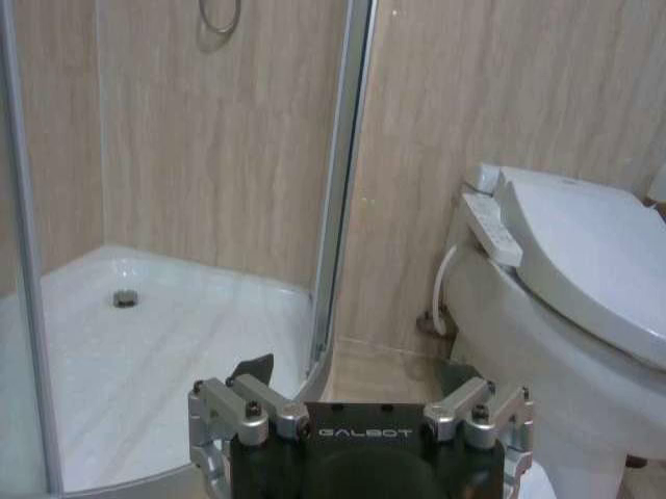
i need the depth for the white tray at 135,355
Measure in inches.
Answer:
36.3 in.
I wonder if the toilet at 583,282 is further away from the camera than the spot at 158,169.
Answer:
No.
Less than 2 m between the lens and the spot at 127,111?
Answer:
Yes.
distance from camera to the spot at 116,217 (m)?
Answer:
1.237 m.
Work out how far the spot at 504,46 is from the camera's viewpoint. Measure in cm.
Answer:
114.1 cm.
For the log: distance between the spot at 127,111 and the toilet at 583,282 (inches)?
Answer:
54.0 in.
